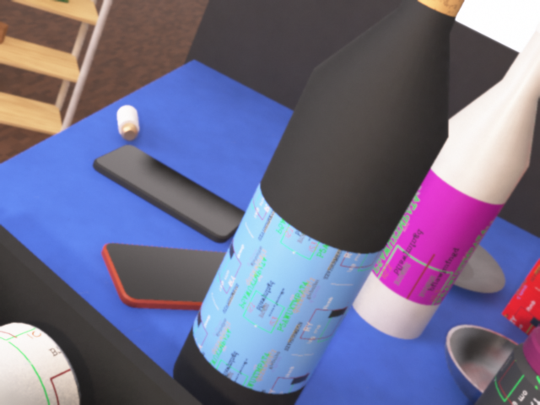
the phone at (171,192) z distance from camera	75 cm
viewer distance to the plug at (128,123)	82 cm
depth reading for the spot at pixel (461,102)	105 cm
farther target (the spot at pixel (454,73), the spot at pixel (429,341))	the spot at pixel (454,73)
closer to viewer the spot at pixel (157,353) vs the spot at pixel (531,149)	the spot at pixel (157,353)
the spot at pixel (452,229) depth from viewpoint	66 cm
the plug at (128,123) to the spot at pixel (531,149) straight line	54 cm
